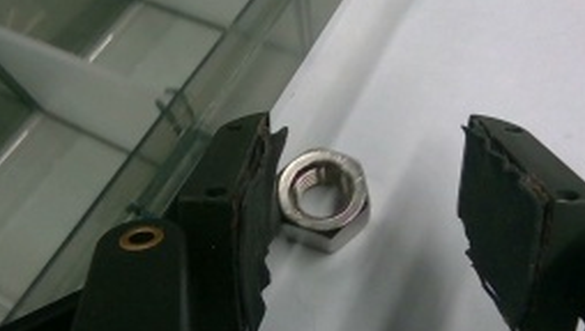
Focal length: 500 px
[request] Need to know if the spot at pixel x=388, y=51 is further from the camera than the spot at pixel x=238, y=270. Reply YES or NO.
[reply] YES.
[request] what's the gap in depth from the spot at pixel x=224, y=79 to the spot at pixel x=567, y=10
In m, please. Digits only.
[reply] 0.039
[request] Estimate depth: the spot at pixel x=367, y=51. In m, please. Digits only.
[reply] 0.148
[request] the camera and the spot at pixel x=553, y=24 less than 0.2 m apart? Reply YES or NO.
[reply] YES.
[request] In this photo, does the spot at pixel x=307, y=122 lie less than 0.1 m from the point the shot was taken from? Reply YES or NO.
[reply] NO.
